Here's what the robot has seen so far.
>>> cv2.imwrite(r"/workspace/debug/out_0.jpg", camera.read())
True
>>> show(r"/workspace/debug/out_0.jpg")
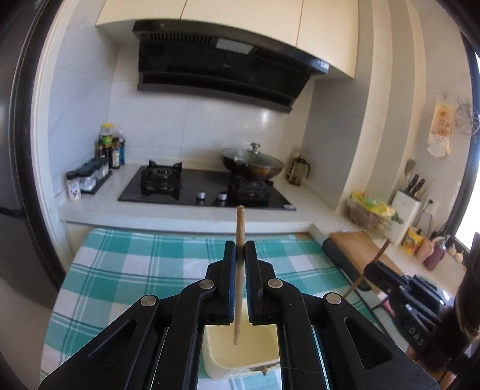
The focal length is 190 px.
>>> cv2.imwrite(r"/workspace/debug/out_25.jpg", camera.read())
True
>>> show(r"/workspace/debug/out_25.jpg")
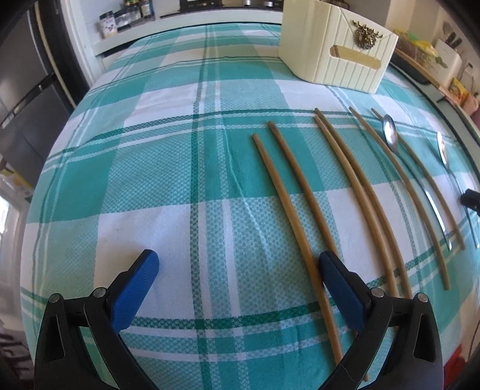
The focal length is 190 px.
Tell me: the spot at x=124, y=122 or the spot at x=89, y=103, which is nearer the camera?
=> The spot at x=124, y=122
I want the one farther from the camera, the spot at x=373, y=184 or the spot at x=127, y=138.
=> The spot at x=127, y=138
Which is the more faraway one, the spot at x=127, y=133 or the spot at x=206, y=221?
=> The spot at x=127, y=133
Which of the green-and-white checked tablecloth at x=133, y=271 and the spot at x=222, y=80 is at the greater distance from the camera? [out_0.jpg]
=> The spot at x=222, y=80
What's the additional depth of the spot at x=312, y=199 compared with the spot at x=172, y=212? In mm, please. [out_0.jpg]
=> 379 millimetres
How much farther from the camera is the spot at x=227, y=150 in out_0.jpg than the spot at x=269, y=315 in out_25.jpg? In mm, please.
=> 813 millimetres
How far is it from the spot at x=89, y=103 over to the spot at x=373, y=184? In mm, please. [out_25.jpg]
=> 396 millimetres
